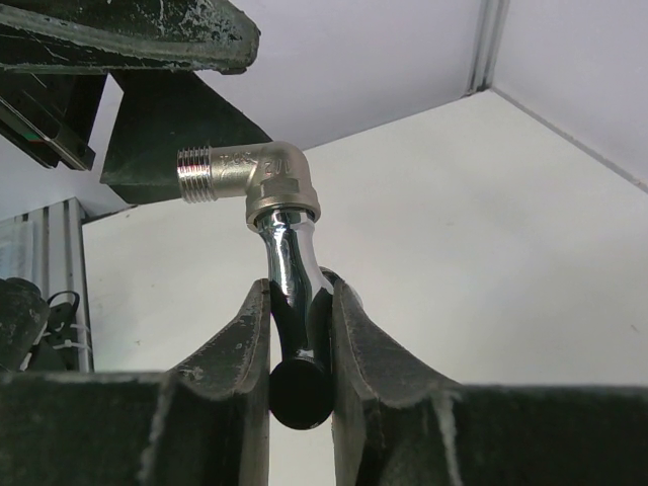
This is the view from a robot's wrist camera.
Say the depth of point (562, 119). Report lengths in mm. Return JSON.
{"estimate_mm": 687}
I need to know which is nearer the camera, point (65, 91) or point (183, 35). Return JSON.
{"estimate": "point (183, 35)"}
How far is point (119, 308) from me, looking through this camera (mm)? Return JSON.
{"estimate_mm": 506}
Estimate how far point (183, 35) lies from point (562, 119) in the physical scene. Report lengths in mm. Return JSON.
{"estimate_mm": 722}
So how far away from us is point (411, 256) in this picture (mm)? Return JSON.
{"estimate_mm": 530}
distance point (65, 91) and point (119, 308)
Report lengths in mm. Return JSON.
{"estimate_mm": 403}
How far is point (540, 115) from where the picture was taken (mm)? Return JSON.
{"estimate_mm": 726}
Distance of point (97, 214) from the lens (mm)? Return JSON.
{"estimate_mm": 676}
